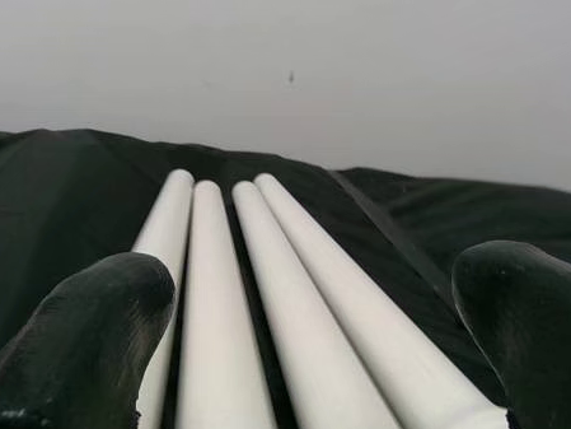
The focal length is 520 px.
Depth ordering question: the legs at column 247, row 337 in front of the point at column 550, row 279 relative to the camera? no
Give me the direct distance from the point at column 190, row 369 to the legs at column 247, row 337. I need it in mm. 39
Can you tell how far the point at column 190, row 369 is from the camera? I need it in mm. 212
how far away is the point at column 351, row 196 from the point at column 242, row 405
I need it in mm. 375
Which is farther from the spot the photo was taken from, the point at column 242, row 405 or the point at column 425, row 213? point at column 425, row 213
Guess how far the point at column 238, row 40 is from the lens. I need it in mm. 601
